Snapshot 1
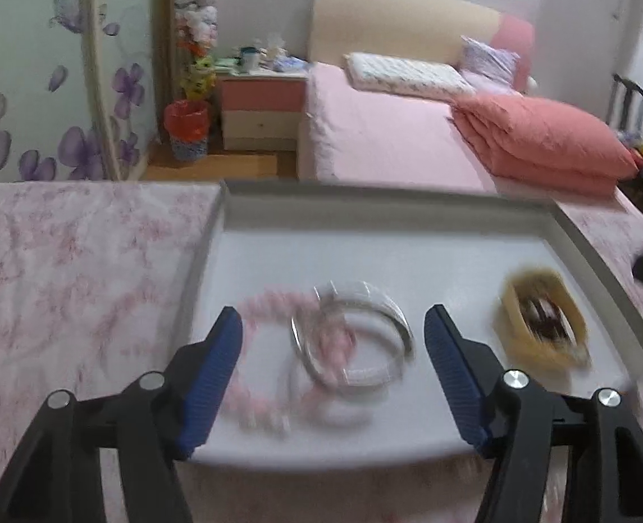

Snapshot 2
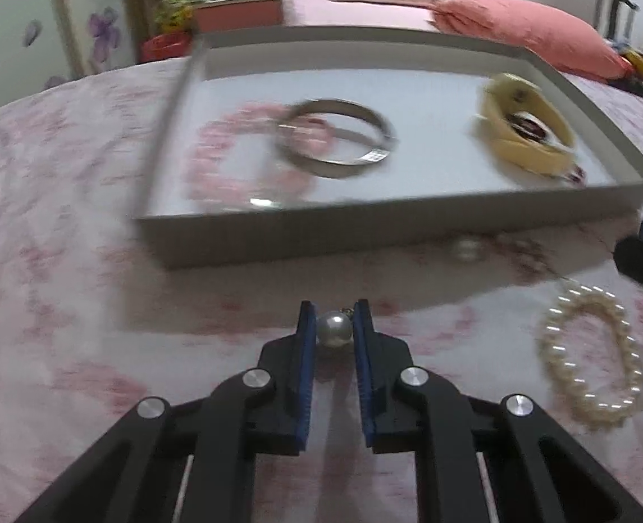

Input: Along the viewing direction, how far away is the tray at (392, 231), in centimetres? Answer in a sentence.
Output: The camera is separated from the tray at (392, 231) by 14.1 centimetres.
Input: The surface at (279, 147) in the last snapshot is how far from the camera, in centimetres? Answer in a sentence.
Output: The distance from the camera to the surface at (279, 147) in the last snapshot is 18.6 centimetres.
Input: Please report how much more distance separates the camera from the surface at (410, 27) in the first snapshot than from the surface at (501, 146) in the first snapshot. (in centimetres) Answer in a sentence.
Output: The camera's distance to the surface at (410, 27) in the first snapshot is greater than its distance to the surface at (501, 146) in the first snapshot by 62.1 centimetres.
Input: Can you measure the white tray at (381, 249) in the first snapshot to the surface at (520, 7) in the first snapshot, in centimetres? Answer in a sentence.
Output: distance from the white tray at (381, 249) in the first snapshot to the surface at (520, 7) in the first snapshot is roughly 239.5 centimetres
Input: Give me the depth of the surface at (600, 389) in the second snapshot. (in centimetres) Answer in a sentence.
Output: The z-distance from the camera to the surface at (600, 389) in the second snapshot is 11.2 centimetres.
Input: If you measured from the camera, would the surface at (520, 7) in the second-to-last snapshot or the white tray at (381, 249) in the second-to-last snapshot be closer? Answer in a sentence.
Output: For the surface at (520, 7) in the second-to-last snapshot versus the white tray at (381, 249) in the second-to-last snapshot, closer to the camera is the white tray at (381, 249) in the second-to-last snapshot.
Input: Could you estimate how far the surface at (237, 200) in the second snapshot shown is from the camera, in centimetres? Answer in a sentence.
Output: The depth of the surface at (237, 200) in the second snapshot shown is 16.2 centimetres.
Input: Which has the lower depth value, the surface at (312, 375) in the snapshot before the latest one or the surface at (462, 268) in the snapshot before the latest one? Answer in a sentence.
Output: Weighing the surface at (312, 375) in the snapshot before the latest one against the surface at (462, 268) in the snapshot before the latest one for camera distance, the nearer is the surface at (312, 375) in the snapshot before the latest one.
